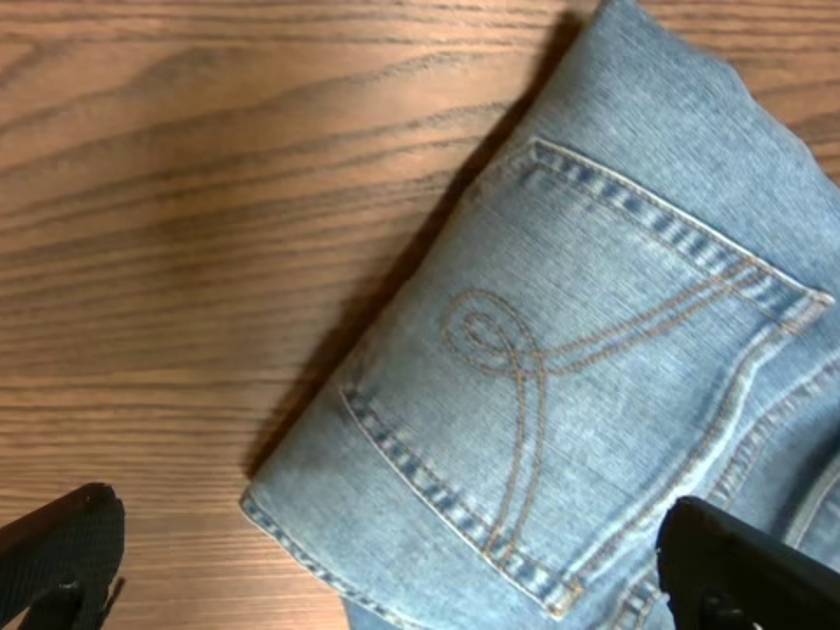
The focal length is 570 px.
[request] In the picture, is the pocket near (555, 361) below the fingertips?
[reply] No.
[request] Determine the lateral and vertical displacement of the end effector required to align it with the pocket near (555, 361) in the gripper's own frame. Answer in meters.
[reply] Go 0.052 meters right and 0.021 meters down.
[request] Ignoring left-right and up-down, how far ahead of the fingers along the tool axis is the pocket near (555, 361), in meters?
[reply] 0.087 meters.
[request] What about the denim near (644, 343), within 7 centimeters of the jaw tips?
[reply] no
